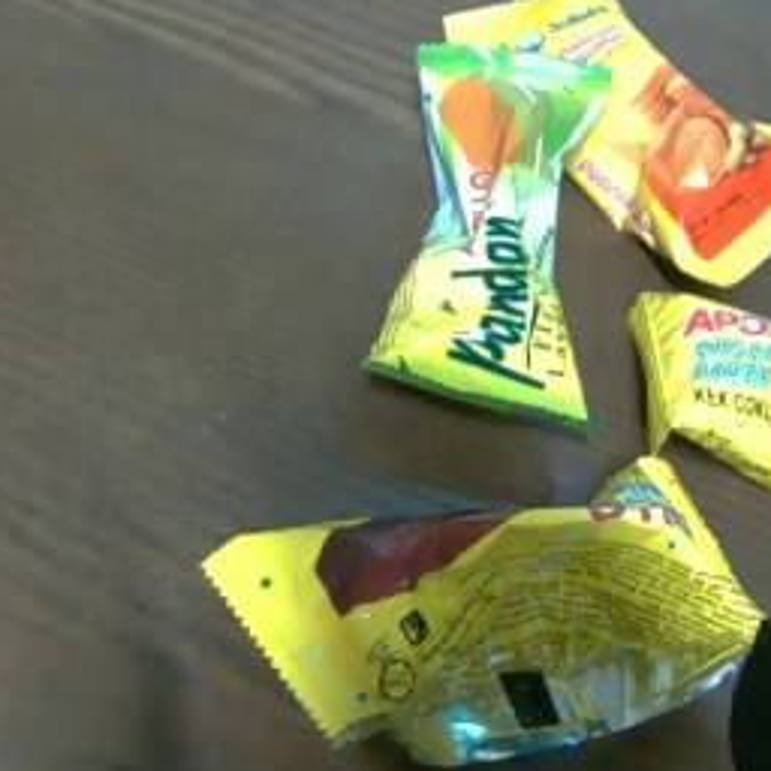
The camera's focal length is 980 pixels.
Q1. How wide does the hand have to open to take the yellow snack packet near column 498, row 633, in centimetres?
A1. roughly 4.6 centimetres

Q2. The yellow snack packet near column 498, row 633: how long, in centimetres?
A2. I'd put the yellow snack packet near column 498, row 633 at 9.2 centimetres.

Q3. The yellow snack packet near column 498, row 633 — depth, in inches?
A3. About 7.2 inches from the camera.

